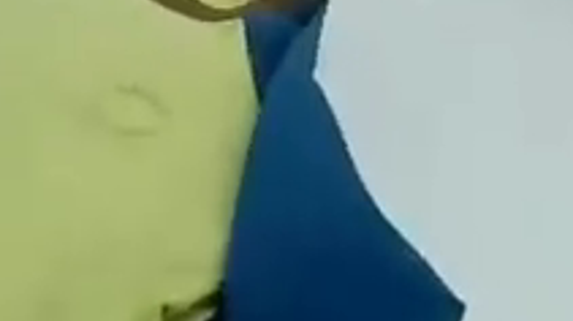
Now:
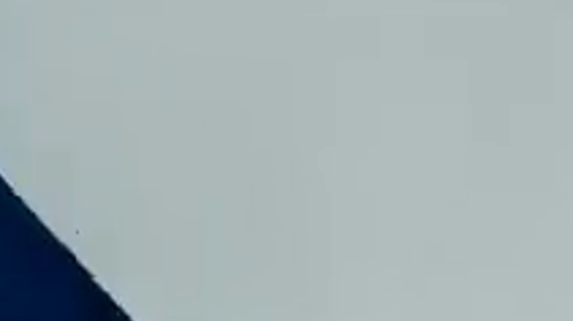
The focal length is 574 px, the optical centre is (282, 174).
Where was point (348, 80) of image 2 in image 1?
out of view
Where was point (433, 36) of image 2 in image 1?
out of view
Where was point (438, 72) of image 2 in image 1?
out of view
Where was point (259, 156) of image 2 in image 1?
out of view
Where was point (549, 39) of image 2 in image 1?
out of view
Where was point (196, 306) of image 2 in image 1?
out of view
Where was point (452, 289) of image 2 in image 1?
out of view
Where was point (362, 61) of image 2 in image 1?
out of view
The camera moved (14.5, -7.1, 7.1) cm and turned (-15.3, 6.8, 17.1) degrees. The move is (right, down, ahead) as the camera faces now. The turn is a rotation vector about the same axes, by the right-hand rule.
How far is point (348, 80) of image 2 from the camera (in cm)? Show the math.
Match in image 1: out of view, so can't triangulate
Depth by eye ≈ 23.4 cm
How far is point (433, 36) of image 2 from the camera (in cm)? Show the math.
Match in image 1: out of view, so can't triangulate
Depth by eye ≈ 26.3 cm
